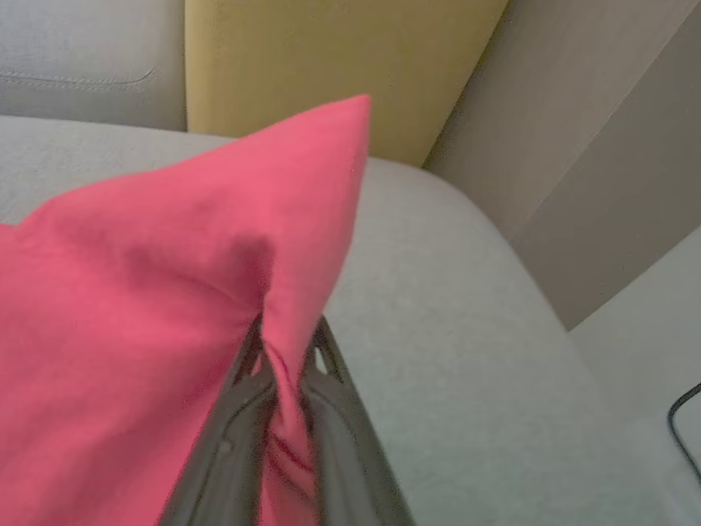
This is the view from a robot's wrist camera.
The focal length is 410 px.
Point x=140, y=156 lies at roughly 29.3 cm from the camera.
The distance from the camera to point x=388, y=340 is 24.5 cm.
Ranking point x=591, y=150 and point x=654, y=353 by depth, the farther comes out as point x=654, y=353.
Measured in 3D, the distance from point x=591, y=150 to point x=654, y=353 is 32.1 cm.
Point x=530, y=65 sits 42.8 cm from the camera.
